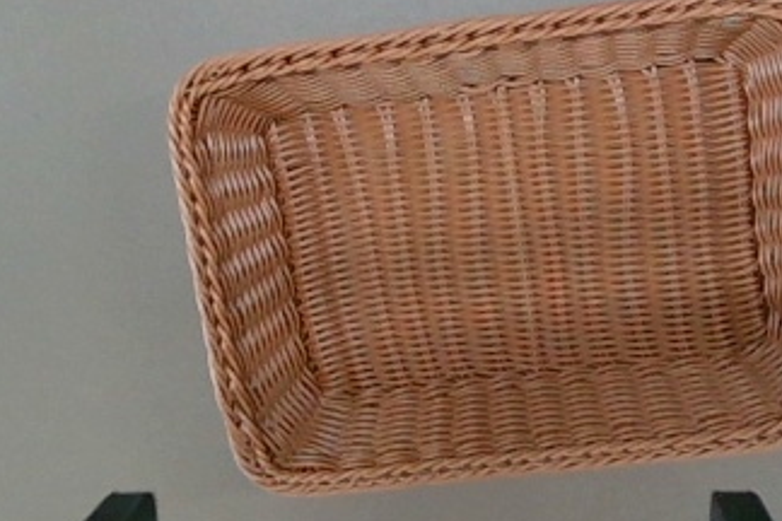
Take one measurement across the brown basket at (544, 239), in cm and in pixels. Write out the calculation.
Actual span ≈ 23.9 cm
Opposite edges: (491, 20), (547, 468)
Apparent span = √((547 − 491)² + (468 − 20)²) = 451 px
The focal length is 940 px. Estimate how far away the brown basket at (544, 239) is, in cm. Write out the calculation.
Depth = focal length × actual span / apparent span = 940 × 23.9 / 451 = 49.8 cm
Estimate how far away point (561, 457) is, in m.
0.499
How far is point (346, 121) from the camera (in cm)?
53.8
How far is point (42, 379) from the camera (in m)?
0.574
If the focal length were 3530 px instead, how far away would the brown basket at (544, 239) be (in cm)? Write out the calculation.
Depth = focal length × actual span / apparent span = 3530 × 23.9 / 451 = 187.1 cm
